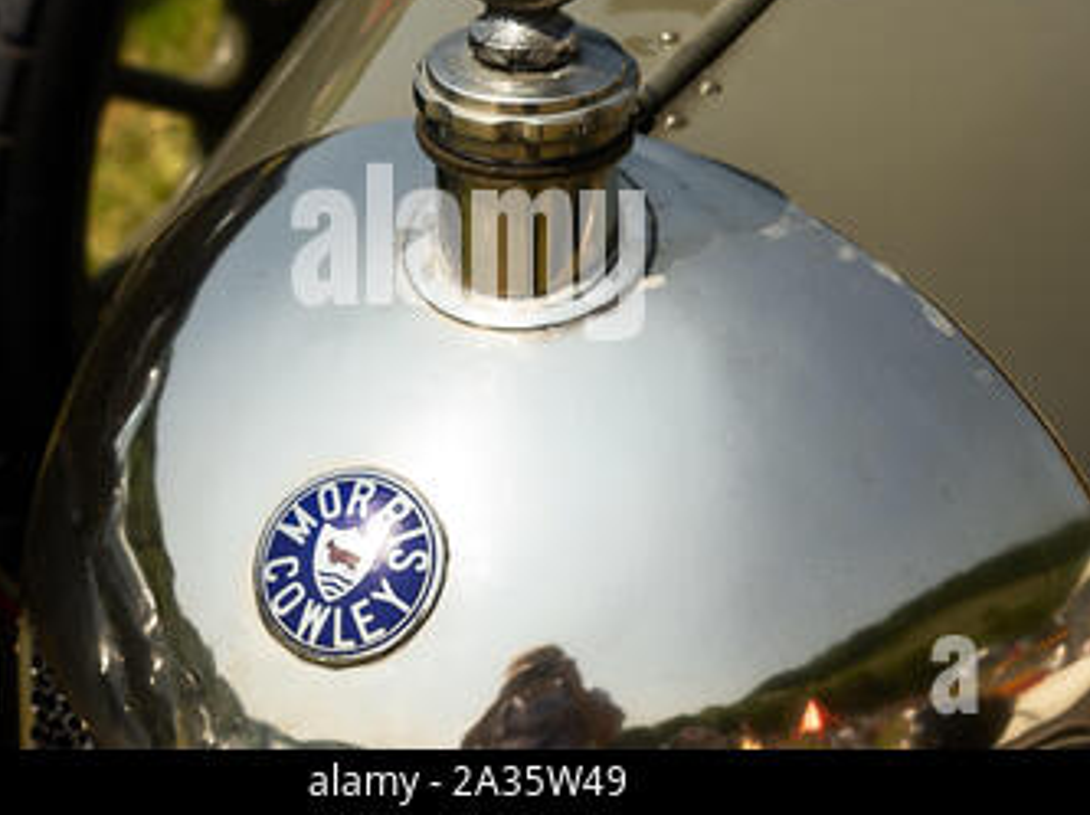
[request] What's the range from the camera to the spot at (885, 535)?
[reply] around 84.1 cm
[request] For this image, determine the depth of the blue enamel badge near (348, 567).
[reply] around 82.9 cm
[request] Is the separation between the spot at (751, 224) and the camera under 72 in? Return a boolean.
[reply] true
